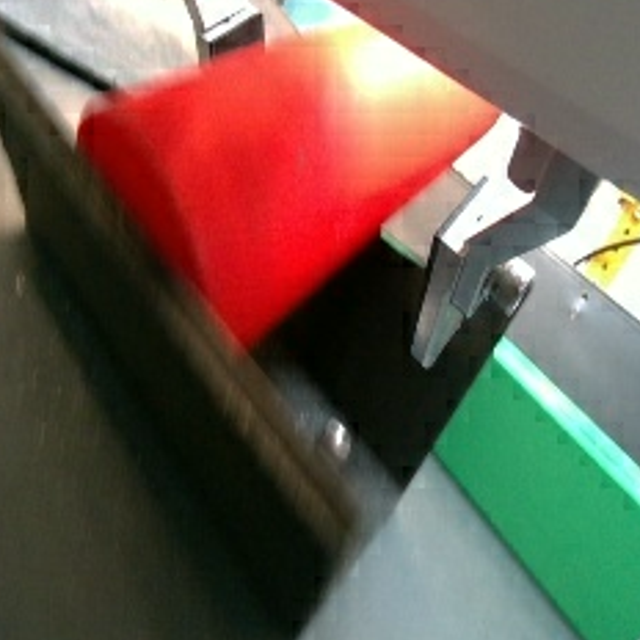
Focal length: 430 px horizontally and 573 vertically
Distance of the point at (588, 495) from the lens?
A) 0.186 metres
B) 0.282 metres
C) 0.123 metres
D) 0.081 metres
A

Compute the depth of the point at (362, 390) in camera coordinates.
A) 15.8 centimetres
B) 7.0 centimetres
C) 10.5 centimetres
A

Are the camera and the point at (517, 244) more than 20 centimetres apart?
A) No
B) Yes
A

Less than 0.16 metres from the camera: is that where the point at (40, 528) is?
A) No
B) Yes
B

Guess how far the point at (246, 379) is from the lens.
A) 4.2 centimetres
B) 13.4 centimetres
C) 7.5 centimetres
C

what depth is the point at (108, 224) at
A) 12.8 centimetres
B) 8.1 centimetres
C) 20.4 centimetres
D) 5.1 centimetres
B

